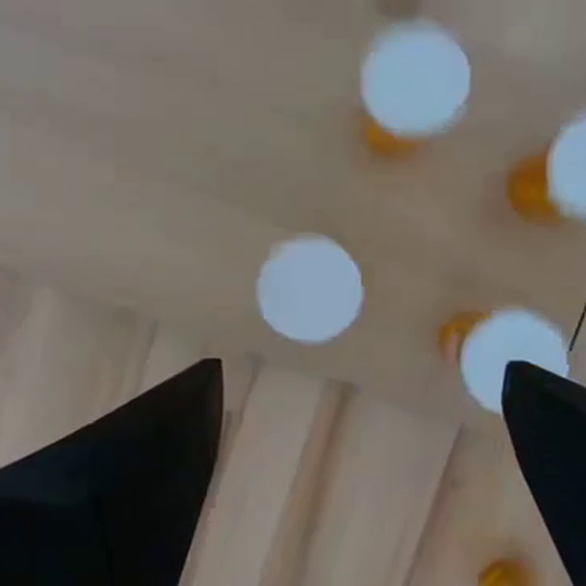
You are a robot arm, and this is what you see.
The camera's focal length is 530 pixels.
**Question:** Is the fingertip distance to the white cap at 414,65 shorter than 0.3 meters? Return JSON.
**Answer:** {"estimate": true}

